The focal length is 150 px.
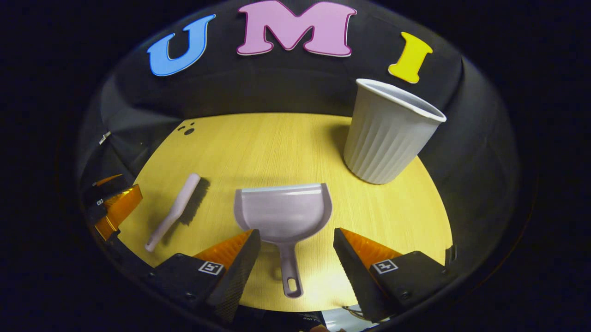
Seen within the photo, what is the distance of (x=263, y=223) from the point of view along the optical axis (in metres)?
0.280

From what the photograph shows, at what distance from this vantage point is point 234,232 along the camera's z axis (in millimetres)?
267

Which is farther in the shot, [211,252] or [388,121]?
[388,121]

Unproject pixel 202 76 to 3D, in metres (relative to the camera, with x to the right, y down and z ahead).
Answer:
(-0.344, -0.390, 0.352)

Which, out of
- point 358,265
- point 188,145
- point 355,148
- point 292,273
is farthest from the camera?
point 188,145

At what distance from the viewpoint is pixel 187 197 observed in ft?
0.830

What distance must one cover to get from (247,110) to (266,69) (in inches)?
9.19

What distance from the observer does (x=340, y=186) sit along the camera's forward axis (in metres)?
0.367

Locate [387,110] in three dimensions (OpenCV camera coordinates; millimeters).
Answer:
(157, -116, 200)

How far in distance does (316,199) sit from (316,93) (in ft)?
1.398

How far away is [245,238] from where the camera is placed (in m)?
0.123

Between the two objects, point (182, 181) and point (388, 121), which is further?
point (182, 181)

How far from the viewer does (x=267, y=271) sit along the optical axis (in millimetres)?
216

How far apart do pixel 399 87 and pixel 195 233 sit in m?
0.819

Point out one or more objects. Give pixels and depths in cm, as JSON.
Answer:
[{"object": "desk", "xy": [286, 138], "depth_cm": 48.9}, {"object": "bin", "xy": [388, 131], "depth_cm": 22.9}, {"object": "dustpan", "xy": [282, 213], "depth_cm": 29.8}]

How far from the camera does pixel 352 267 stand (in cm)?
8.3

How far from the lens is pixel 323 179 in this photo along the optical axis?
382 mm

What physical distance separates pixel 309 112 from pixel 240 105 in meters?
0.294
